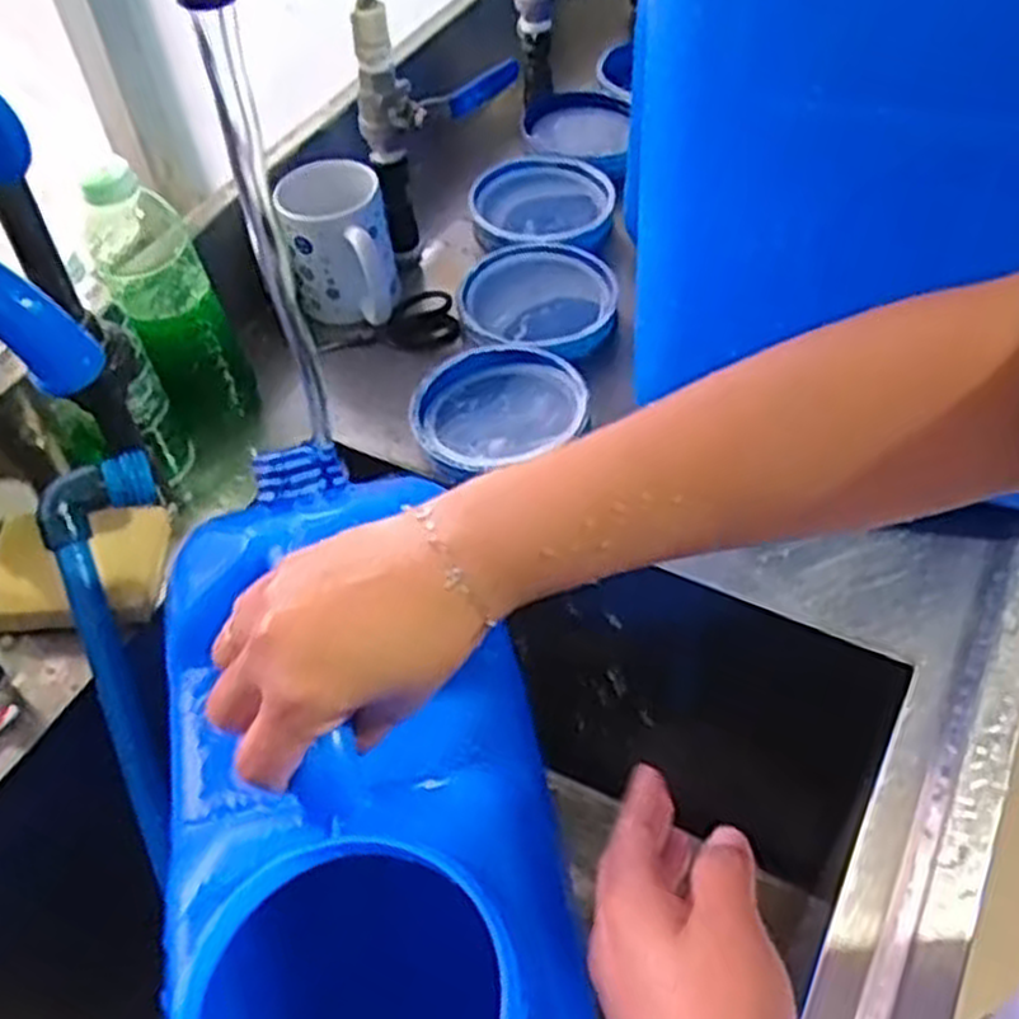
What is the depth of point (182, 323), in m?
0.635
